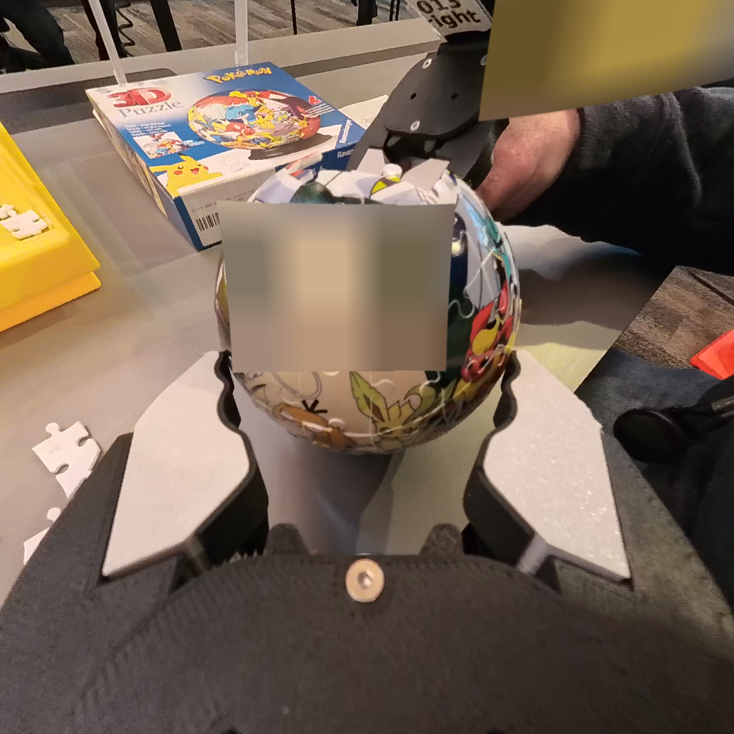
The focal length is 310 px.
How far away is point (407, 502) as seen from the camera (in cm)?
16.9

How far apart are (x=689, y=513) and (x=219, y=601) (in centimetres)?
21.3

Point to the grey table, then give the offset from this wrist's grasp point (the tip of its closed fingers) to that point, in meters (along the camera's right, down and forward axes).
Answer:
(131,357), offset (-0.156, 0.004, 0.061)

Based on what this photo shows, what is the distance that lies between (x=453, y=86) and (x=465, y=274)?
14.4cm

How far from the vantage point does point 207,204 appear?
0.239 meters

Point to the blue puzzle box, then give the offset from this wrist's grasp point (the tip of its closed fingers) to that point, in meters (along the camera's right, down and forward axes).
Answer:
(222, 131), offset (-0.127, -0.197, 0.128)

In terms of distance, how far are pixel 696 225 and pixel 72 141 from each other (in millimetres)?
597

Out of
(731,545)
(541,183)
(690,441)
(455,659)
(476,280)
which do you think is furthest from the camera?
(541,183)

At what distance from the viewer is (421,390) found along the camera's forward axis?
0.311ft

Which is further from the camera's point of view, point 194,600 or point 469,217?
point 469,217

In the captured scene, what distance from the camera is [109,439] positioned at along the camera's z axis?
0.176m

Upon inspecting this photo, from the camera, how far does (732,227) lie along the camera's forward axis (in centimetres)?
23.0

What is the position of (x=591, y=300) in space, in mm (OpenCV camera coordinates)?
(194, -57, 266)

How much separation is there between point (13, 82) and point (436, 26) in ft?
1.910

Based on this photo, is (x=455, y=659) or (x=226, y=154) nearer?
(x=455, y=659)

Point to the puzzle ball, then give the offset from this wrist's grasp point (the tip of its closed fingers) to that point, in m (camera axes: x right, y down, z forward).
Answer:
(490, 314), offset (0.038, -0.006, -0.047)

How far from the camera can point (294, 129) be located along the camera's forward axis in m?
0.285

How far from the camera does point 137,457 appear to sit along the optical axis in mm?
74

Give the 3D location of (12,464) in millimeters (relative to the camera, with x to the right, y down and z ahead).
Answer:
(-190, 52, 165)

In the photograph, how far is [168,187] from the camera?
0.224 m
